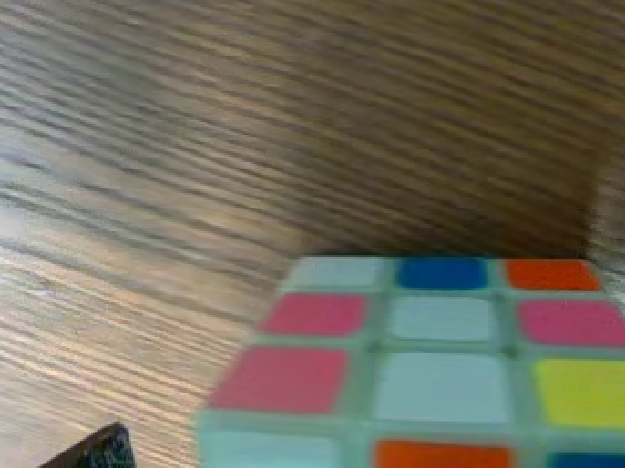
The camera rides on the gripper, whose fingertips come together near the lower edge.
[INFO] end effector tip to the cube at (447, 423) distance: 3.4 centimetres
